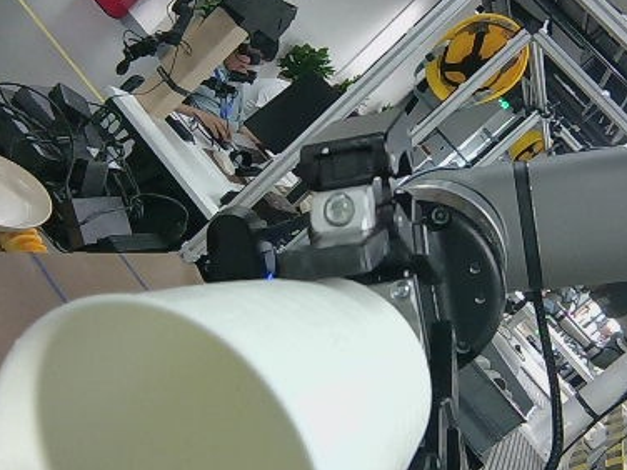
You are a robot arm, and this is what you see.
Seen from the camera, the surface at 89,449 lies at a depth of 6 in.
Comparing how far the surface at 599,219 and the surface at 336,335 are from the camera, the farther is the surface at 599,219.
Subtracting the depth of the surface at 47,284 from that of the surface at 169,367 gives -39 in.
